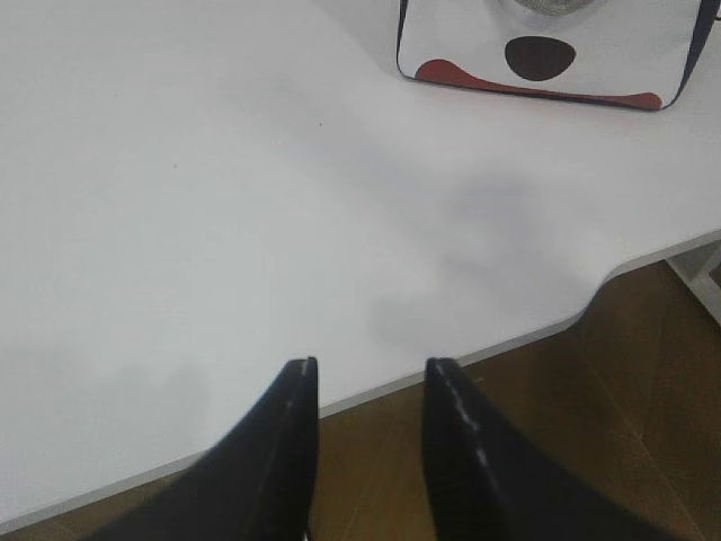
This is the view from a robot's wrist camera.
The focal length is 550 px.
Question: between the spot at <171, 328> and the spot at <362, 201> which is further from camera
Answer: I think the spot at <362, 201>.

Question: Compute the depth of the spot at <555, 38> in camera coordinates. Measure in m. A rough figure will do.
Answer: It's roughly 0.43 meters from the lens.

Question: 0.24 meters — is the spot at <233, 286> closer than that to the camera?
Answer: no

Question: How far do you reckon the spot at <171, 328> is from the spot at <508, 213>? Measure in m. A rough figure will do.
Answer: They're about 0.26 meters apart.

Question: How far are the spot at <33, 349> and the spot at <548, 232> from each other? Measure in m. A rough figure will do.
Answer: Close to 0.36 meters.

Question: Checking: how far is the spot at <548, 232> from my camera right now? Measure in m. A rough figure will do.
Answer: I'd say 0.41 meters.

Question: What's the camera's distance to the spot at <33, 349>? Measure in m. A rough figure will do.
Answer: About 0.37 meters.

